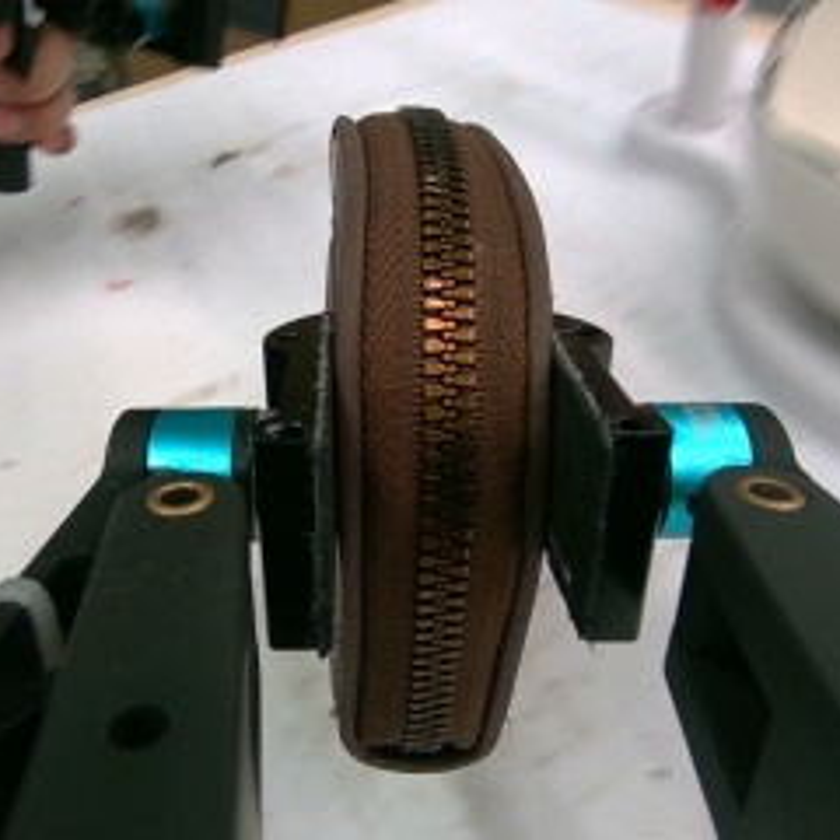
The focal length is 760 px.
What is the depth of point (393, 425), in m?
0.090
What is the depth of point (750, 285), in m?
0.236
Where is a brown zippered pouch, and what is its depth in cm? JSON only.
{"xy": [439, 288], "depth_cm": 9.3}
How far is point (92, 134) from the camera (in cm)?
45.6
